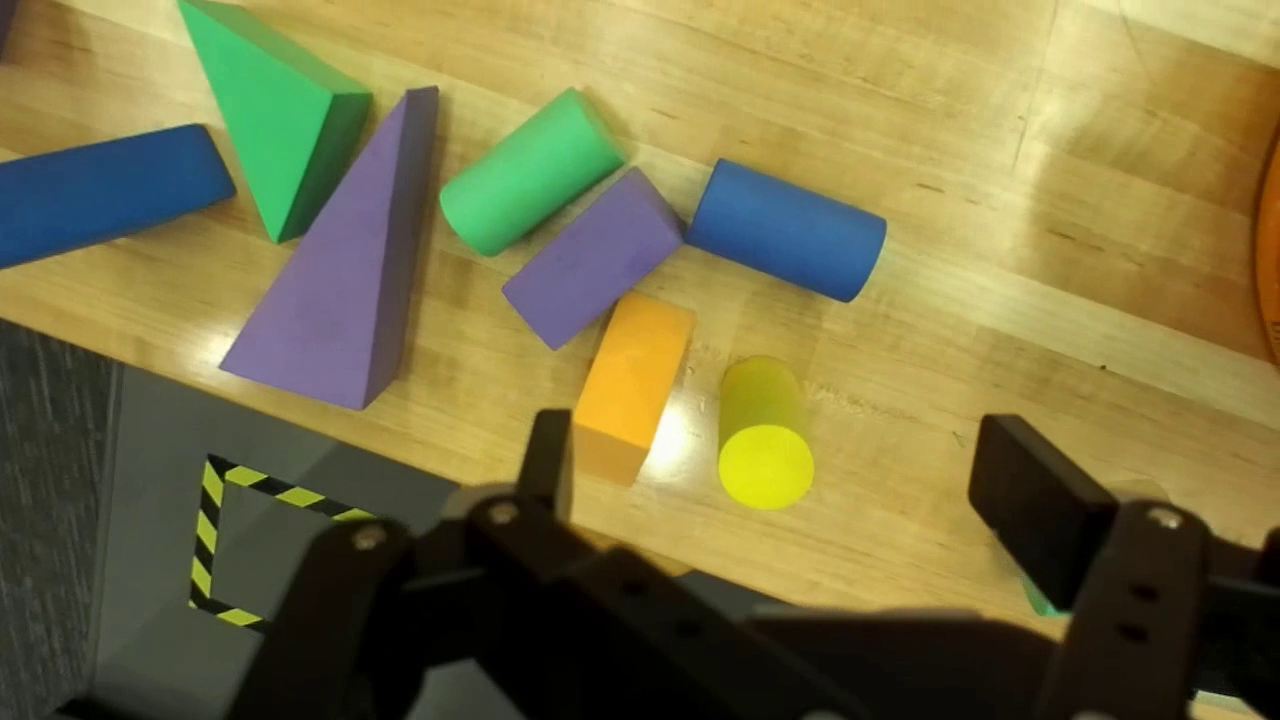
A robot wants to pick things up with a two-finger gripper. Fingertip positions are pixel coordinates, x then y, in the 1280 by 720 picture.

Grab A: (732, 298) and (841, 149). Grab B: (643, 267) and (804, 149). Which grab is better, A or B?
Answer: A

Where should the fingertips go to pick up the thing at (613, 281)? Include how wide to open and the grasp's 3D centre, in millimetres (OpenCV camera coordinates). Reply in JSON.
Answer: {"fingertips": [[670, 156], [694, 274]], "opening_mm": 53, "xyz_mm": [19, -64, 322]}

